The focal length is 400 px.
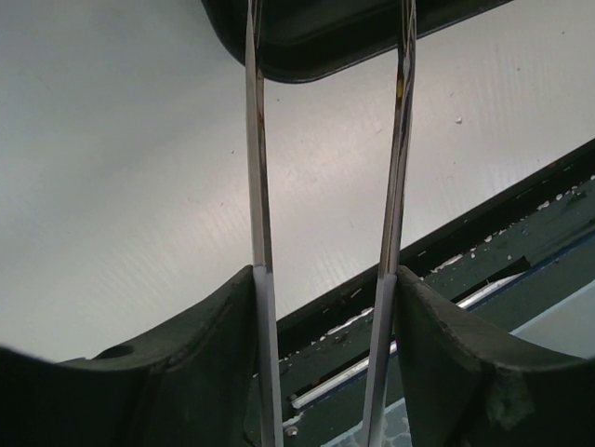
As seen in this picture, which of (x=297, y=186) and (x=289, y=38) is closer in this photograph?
(x=289, y=38)

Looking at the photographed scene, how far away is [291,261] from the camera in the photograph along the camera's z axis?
267 mm

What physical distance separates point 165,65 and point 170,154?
4.4 cm

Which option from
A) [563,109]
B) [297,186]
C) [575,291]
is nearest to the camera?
[297,186]

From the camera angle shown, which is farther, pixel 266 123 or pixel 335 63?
pixel 266 123

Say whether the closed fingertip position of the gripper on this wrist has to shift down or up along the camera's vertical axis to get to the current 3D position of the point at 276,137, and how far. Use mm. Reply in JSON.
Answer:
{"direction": "up", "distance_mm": 66}

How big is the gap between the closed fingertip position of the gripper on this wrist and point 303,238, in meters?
0.113

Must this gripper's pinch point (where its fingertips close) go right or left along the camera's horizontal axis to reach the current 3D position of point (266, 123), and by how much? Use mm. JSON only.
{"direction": "left", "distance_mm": 27}

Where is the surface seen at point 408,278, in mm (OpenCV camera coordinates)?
(35, 17, 122)

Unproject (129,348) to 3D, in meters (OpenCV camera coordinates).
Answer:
(-0.031, 0.023, 0.077)

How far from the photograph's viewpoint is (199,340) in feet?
0.268

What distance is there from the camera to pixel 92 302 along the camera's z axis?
0.801 feet

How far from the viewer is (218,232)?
0.800 feet

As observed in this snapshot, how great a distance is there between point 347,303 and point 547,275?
18.8 centimetres

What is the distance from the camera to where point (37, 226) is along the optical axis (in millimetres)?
217

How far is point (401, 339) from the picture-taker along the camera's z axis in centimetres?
11.9

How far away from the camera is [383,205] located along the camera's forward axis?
26.4 centimetres

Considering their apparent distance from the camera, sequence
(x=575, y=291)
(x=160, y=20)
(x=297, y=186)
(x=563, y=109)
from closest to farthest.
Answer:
1. (x=160, y=20)
2. (x=297, y=186)
3. (x=563, y=109)
4. (x=575, y=291)

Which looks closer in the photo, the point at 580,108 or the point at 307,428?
the point at 580,108

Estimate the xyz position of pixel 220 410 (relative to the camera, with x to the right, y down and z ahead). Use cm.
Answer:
(-1.7, 4.2, 9.0)

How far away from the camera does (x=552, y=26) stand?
234 millimetres

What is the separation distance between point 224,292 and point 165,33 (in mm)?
138

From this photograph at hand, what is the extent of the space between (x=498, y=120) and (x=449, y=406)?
0.778 ft

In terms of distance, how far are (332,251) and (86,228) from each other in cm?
14.6

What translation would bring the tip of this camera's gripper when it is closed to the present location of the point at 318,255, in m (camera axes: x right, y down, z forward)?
(0.004, 0.003, 0.121)

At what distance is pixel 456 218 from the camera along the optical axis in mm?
287

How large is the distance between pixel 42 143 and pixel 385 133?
180mm
